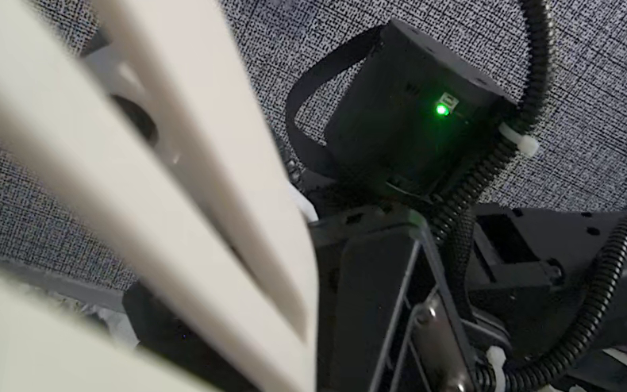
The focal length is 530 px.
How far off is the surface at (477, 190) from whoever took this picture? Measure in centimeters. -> 18.0
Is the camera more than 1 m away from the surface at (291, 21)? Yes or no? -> no
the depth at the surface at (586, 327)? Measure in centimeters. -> 22.9
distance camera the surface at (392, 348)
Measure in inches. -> 5.1
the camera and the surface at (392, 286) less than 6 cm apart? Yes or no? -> no
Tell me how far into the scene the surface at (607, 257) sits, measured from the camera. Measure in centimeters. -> 23.4
